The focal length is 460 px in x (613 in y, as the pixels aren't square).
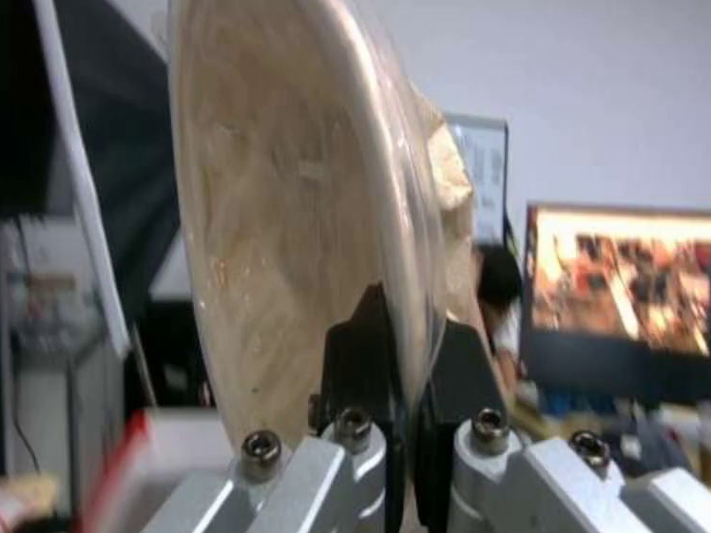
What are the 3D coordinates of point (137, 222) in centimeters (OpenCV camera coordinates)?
(-51.9, -7.7, 110.4)

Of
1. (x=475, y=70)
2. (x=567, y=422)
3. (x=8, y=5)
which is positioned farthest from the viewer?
(x=475, y=70)

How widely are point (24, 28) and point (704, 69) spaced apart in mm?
3650

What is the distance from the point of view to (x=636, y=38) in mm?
2910

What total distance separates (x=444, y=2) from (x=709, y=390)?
210.0cm

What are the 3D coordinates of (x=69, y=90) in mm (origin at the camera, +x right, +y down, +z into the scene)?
(-587, -271, 958)

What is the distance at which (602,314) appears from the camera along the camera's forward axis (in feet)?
3.81

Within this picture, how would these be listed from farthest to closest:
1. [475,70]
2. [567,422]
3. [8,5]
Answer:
[475,70] > [567,422] > [8,5]

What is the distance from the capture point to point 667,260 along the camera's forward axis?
1.10 metres

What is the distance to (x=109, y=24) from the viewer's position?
1055 millimetres

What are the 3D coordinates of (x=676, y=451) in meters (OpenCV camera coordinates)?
(0.719, 0.312, 1.014)

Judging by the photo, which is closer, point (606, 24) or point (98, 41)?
point (98, 41)

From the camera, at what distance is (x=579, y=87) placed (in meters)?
2.86

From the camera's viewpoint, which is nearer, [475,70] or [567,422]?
[567,422]

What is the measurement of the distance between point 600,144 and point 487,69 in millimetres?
843

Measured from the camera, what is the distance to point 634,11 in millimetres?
2891

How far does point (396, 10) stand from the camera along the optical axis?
8.478 ft

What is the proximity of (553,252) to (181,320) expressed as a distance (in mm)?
1969

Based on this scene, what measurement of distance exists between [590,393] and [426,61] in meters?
1.85

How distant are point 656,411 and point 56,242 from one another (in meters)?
2.52

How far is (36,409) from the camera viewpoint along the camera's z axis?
148.4 centimetres

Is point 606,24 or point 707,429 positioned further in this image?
point 606,24

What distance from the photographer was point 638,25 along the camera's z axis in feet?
9.53
